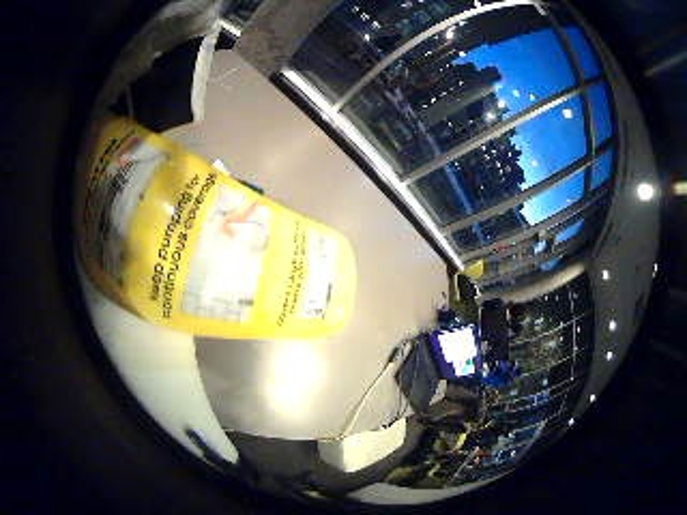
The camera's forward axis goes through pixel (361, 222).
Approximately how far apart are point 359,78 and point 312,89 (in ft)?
1.786

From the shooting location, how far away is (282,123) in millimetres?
477

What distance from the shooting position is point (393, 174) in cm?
213.6

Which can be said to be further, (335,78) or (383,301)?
(335,78)

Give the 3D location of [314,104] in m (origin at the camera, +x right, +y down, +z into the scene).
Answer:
(-0.528, -1.162, 1.415)

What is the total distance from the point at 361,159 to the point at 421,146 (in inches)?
31.18

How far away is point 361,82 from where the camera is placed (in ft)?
4.567

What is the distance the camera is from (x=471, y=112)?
1.423 meters

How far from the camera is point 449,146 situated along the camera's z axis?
1.782 m

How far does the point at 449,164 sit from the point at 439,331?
77.57 inches

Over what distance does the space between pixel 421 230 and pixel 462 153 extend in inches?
50.19

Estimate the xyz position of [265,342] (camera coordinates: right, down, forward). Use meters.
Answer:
(-0.195, 0.245, 0.226)

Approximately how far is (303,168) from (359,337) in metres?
0.539

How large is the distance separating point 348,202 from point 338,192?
2.22 inches

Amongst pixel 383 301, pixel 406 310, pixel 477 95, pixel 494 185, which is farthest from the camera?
pixel 494 185

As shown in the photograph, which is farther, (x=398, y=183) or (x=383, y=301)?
(x=398, y=183)

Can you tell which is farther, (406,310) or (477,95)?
(477,95)

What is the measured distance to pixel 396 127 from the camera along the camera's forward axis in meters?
1.783

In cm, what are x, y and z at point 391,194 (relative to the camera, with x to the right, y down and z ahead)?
(35.3, -29.6, 213.0)

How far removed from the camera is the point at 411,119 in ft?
5.476

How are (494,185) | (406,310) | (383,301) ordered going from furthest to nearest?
(494,185), (406,310), (383,301)

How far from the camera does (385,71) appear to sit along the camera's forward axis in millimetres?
1319

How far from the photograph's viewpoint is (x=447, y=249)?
8.956ft
